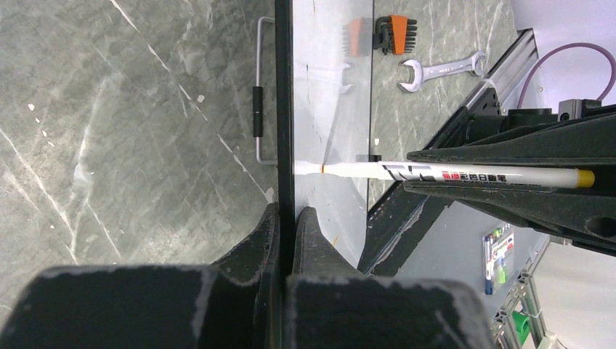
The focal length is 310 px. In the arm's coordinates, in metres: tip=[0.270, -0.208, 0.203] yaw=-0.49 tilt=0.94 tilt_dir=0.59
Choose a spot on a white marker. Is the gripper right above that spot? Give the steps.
White marker: at (401, 171)
Going straight down, the gripper lands at: (196, 177)
Offset right in the image ≈ 0.054 m
Offset up in the image ≈ 0.020 m
Image right, in the arm's axes = (cos(yaw), sin(yaw)) = (cos(-0.49), sin(-0.49)) = (0.882, -0.471)
Image up, in the arm's axes = (-sin(yaw), cos(yaw)) = (0.471, 0.882)
Move = offset right × image right + offset up × image up = 0.054 × (0.882, -0.471) + 0.020 × (0.471, 0.882) = (0.057, -0.008) m
Target = tip + move = (0.270, -0.208) + (0.057, -0.008) = (0.327, -0.216) m
Distance to move = √(0.057² + (-0.008)²) = 0.058 m
Lined up (within 0.02 m)? 0.058 ≥ 0.02, so no
